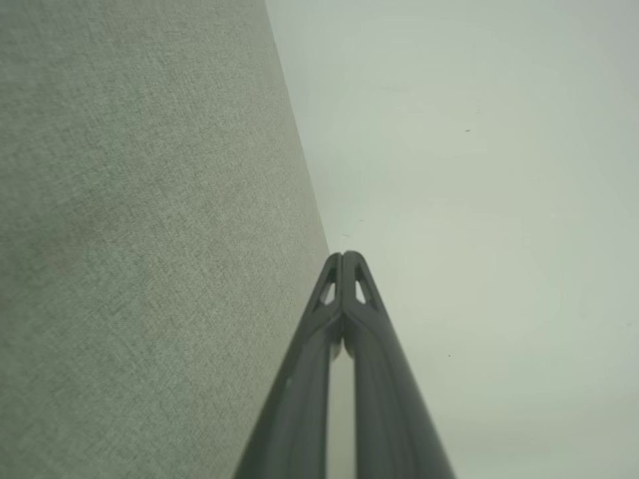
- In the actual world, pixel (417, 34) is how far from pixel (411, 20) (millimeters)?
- 18 millimeters.
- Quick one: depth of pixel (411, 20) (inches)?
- 16.4 inches.
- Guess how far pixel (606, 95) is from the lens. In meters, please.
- 0.408 meters.
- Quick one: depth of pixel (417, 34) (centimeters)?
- 42.2 centimeters.
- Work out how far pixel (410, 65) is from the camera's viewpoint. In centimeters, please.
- 43.5 centimeters.
